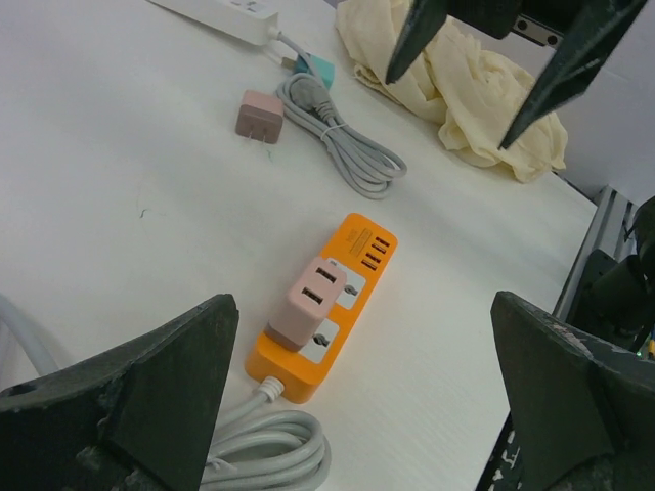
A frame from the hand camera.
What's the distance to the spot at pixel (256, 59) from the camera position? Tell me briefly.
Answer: 53.2 centimetres from the camera.
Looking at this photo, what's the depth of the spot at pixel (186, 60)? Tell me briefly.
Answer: Maybe 48.5 centimetres.
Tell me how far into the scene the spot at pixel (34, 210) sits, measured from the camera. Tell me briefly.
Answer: Around 31.5 centimetres.
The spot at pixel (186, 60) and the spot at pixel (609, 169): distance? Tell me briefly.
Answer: Roughly 62.2 centimetres.
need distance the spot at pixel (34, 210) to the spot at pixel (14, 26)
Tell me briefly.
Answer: Approximately 22.8 centimetres.
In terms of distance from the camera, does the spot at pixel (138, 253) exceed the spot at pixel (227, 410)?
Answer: Yes
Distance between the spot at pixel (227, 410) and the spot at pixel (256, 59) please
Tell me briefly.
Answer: roughly 41.4 centimetres
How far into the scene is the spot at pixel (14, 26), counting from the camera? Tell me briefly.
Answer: The spot at pixel (14, 26) sits about 43.0 centimetres away.
